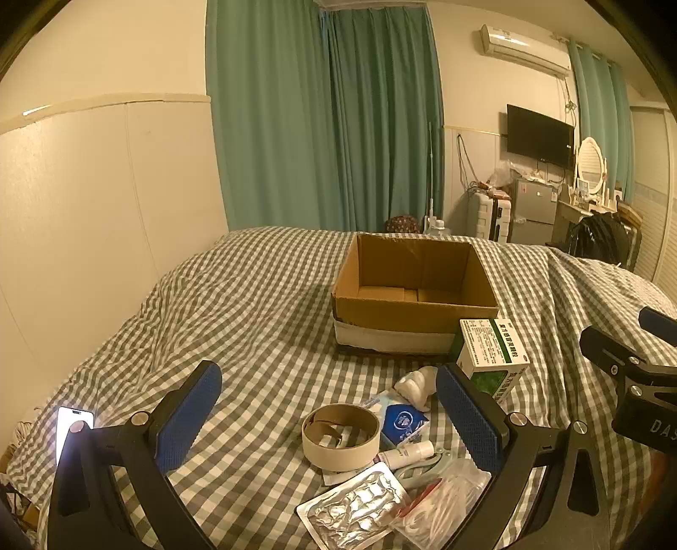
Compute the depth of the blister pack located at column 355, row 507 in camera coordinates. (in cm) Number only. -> 16.4
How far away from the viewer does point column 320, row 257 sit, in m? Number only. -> 0.628
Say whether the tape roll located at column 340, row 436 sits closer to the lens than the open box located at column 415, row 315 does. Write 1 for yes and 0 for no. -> 1
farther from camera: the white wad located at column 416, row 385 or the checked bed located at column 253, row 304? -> checked bed
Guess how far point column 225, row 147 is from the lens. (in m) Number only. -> 0.819
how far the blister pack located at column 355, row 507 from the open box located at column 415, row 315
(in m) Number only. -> 0.224
